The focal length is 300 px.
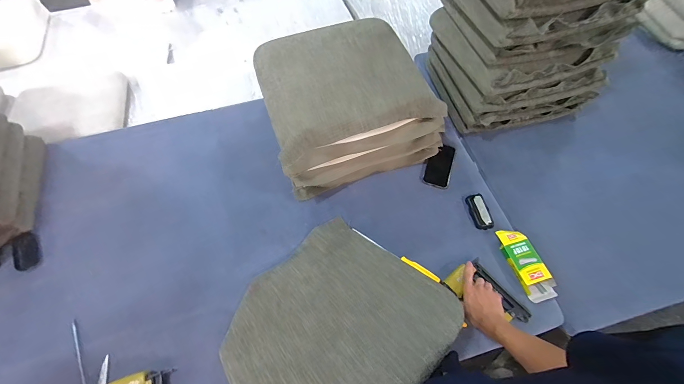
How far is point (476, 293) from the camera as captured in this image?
0.728m

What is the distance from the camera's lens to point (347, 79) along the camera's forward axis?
2.751 feet

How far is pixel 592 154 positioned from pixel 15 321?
1865mm

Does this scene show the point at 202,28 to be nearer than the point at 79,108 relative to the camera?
No

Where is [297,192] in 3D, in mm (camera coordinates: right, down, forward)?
(-141, 2, 950)

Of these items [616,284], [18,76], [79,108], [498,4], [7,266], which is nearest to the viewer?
[498,4]

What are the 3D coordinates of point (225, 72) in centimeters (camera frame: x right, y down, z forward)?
(-59.5, -61.2, 152.4)

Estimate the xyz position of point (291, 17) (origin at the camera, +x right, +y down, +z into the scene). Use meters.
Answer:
(-0.292, -1.004, 1.709)

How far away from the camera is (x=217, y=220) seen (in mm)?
943

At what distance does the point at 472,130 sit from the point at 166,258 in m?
1.045

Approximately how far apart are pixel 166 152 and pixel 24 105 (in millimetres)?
785

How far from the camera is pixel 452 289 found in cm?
77.3

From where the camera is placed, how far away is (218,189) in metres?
1.001

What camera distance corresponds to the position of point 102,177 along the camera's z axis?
39.94 inches

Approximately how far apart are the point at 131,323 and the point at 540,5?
4.284ft

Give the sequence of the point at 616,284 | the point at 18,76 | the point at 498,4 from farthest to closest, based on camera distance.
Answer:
the point at 18,76, the point at 616,284, the point at 498,4

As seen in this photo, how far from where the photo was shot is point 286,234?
35.29 inches

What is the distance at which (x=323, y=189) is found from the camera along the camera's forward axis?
95.9 centimetres

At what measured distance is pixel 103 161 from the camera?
3.421ft

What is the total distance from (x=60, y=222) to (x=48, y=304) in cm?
24.8

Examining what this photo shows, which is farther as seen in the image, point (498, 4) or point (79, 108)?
point (79, 108)

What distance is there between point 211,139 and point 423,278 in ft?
2.819
